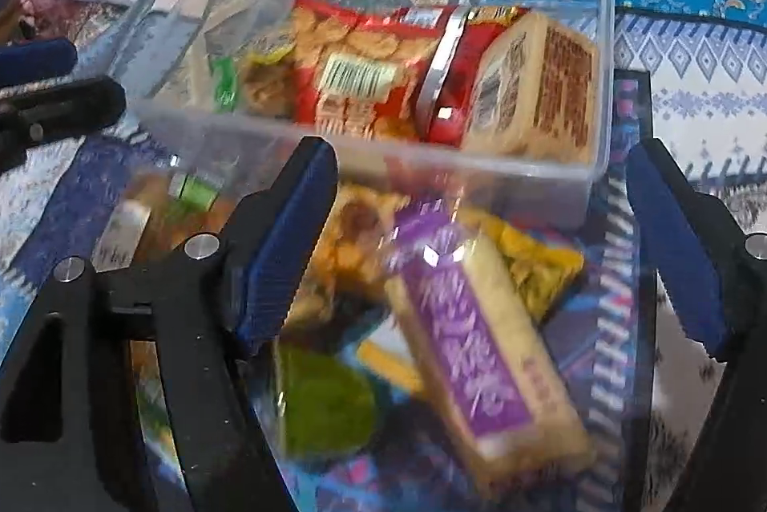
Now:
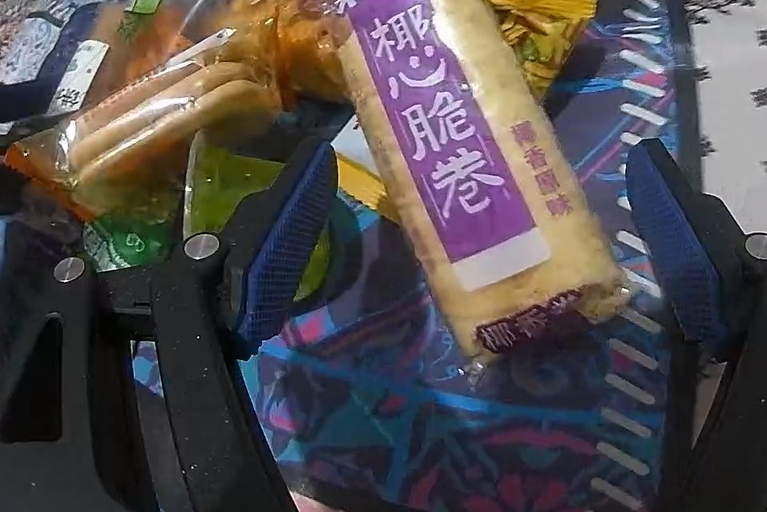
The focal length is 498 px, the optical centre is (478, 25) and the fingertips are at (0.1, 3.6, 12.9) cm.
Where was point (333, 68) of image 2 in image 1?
[377, 290]
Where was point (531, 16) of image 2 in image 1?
[534, 264]
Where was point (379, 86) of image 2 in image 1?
[424, 326]
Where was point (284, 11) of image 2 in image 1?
[330, 234]
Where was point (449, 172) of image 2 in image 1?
[475, 388]
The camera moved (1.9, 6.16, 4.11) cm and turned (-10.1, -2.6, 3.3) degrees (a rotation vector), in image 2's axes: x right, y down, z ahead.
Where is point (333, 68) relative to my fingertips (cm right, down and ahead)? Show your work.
Same point in image 1: (377, 290)
Lens distortion: too large to triangulate
Depth: about 15.9 cm
Right of the camera: about -4.8 cm
Down from the camera: about 1.4 cm
From the fingertips = (right, down, depth) - fingertips = (-4.8, 1.4, 15.9) - (0.1, 3.6, 12.9) = (-4.9, -2.2, 3.0) cm
Between the fingers? no
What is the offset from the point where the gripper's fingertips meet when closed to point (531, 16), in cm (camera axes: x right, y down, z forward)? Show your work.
Same point in image 1: (534, 264)
Lens distortion: too large to triangulate
Depth: about 14.6 cm
Right of the camera = (x - centre x) * depth / focal length = (531 - 478) * 14.6 / 498 = 1.6 cm
Down from the camera = (y - centre y) * depth / focal length = (16 - 25) * 14.6 / 498 = -0.3 cm
From the fingertips = (right, down, depth) - fingertips = (1.6, -0.3, 14.6) - (0.1, 3.6, 12.9) = (1.5, -3.9, 1.7) cm
Between the fingers? no
